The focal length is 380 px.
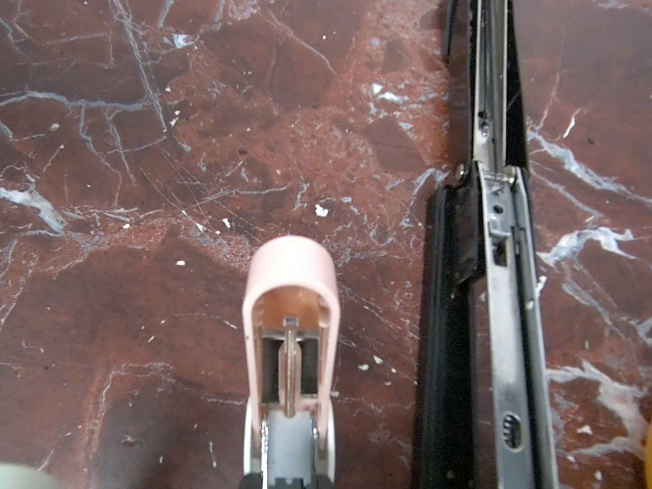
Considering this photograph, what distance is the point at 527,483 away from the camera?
4.19 inches

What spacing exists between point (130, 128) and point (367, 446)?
17.1 centimetres

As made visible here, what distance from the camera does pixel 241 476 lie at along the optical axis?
12.4 cm

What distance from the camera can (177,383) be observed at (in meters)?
0.13

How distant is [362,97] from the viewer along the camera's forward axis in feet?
0.66

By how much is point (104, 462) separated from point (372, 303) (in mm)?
114

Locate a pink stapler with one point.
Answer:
[289, 310]

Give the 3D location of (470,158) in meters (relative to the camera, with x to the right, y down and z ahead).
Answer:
(0.053, -0.030, 0.153)

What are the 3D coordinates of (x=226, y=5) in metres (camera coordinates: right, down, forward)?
(-0.058, -0.127, 0.220)

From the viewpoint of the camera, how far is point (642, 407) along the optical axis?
149 mm

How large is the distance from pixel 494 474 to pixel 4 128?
0.805 feet

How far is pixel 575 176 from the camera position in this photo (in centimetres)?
19.0

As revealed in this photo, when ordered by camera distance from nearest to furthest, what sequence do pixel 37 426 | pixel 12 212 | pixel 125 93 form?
pixel 37 426 < pixel 12 212 < pixel 125 93

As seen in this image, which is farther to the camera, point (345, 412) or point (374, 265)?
point (374, 265)

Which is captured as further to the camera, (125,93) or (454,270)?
(125,93)

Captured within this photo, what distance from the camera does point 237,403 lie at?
0.438ft

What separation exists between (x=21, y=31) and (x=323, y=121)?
6.98 inches

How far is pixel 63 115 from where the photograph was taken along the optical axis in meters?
0.18
